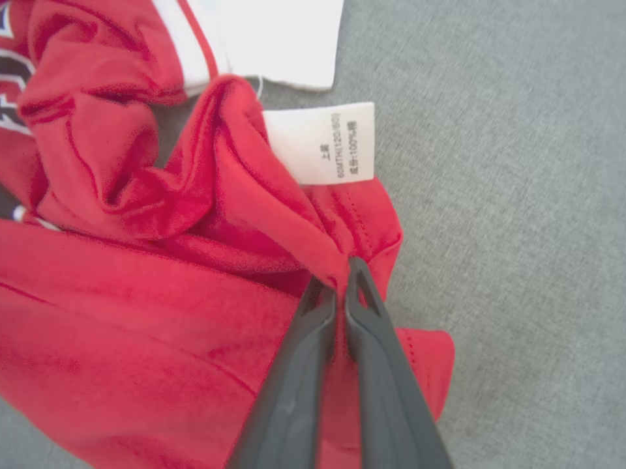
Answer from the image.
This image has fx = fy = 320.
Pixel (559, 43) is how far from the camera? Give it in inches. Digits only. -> 6.3
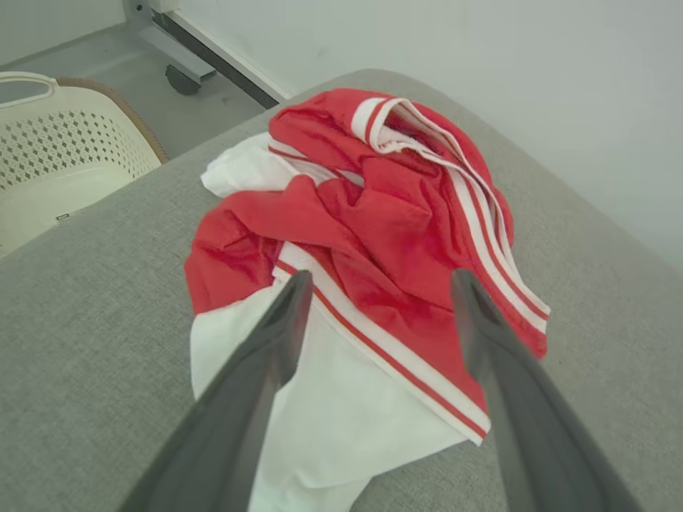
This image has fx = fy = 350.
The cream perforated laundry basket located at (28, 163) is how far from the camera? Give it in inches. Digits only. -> 22.3
